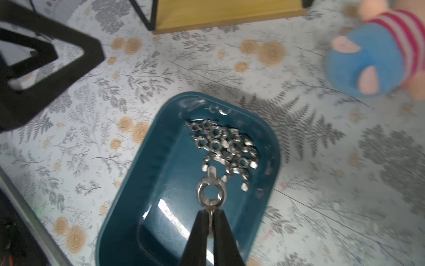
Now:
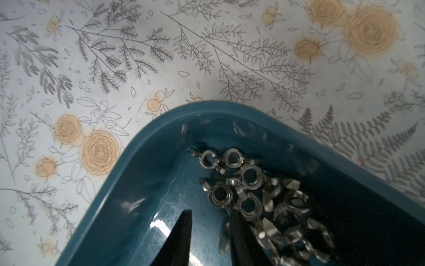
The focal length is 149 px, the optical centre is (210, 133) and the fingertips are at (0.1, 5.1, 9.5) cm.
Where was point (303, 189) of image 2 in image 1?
[240, 133]
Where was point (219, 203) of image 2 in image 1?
[201, 147]
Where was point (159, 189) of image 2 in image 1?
[171, 143]
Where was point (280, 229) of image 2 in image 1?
[231, 153]
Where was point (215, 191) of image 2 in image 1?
[199, 141]
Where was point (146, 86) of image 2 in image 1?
[162, 97]
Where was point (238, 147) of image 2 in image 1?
[208, 118]
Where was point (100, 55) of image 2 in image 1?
[139, 85]
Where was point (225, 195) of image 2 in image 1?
[204, 143]
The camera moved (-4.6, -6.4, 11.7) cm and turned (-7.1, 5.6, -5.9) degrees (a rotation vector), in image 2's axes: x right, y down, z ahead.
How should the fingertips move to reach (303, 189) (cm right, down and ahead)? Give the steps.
Match in image 1: (240, 133)
Lens distortion: small
Without the rotation = (240, 133) rotated by (7.1, -5.6, 5.9) degrees = (226, 117)
Shift in x = 226 − 303 = -77 px
Pixels from centre = 226 − 210 = 16 px
Depth = (focal length × move right − pixels from centre × move ahead) / shift = (149 × (-4.6) − 16 × 11.7) / (-77) = (-685.4 − 187.2) / (-77) = -872.6 / (-77) = 11.3 cm
Right of the camera ≈ 7.1 cm
Down from the camera ≈ 4.0 cm
Offset = (right, down, depth) − fingertips = (7.1, 4.0, 11.3) − (0.1, 5.1, 9.5) = (7.0, -1.1, 1.8) cm
Would closing now pinch that exact spot? no
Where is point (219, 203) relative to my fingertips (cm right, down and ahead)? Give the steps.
Match in image 1: (201, 147)
Lens distortion: small
Without the rotation = (201, 147) rotated by (7.1, -5.6, 5.9) degrees = (186, 127)
Shift in y = 127 − 203 = -76 px
Pixels from centre = 127 − 133 = -6 px
Depth = (focal length × move down − pixels from centre × move ahead) / shift = (149 × (-6.4) − (-6) × 11.7) / (-76) = (-953.6 − (-70.2)) / (-76) = -883.4 / (-76) = 11.6 cm
Right of the camera ≈ 0.7 cm
Down from the camera ≈ 5.1 cm
Offset = (right, down, depth) − fingertips = (0.7, 5.1, 11.6) − (0.1, 5.1, 9.5) = (0.6, 0.0, 2.1) cm
Would closing now pinch that exact spot? no
